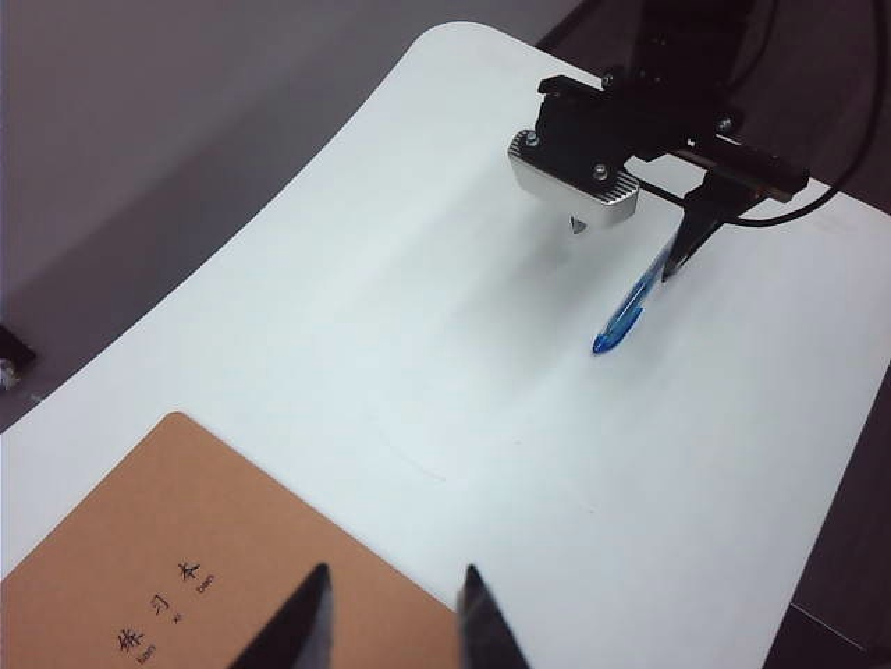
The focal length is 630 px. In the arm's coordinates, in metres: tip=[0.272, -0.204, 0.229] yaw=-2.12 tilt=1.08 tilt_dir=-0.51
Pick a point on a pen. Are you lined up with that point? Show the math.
Pen: pixel (629, 310)
Where the gripper would land if lowered straight down: below the picture
Gap right in the picture ≈ 0.111 m
Gap up in the picture ≈ 0.239 m
Picture right, in the arm's axes = (cos(yaw), sin(yaw)) = (cos(-2.12), sin(-2.12)) = (-0.522, -0.853)
Picture up, in the arm's axes = (-sin(yaw), cos(yaw)) = (0.853, -0.522)
Move = gap right × picture right + gap up × picture up = 0.111 × (-0.522, -0.853) + 0.239 × (0.853, -0.522) = (0.146, -0.219) m
Target = tip + move = (0.272, -0.204) + (0.146, -0.219) = (0.418, -0.423) m
Distance to move = √(0.146² + (-0.219)²) = 0.263 m
Lined up (within 0.02 m)? 0.263 ≥ 0.02, so no
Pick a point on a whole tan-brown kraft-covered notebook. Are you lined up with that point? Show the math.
Whole tan-brown kraft-covered notebook: pixel (184, 551)
Where the gripper would land if lowered straight down: below the picture
Gap right in the picture ≈ -0.164 m
Gap up in the picture ≈ 0.070 m
Picture right, in the arm's axes = (cos(yaw), sin(yaw)) = (cos(-2.12), sin(-2.12)) = (-0.522, -0.853)
Picture up, in the arm's axes = (-sin(yaw), cos(yaw)) = (0.853, -0.522)
Move = gap right × picture right + gap up × picture up = -0.164 × (-0.522, -0.853) + 0.070 × (0.853, -0.522) = (0.145, 0.103) m
Target = tip + move = (0.272, -0.204) + (0.145, 0.103) = (0.417, -0.101) m
Distance to move = √(0.145² + 0.103²) = 0.178 m
Lined up (within 0.02 m)? 0.178 ≥ 0.02, so no
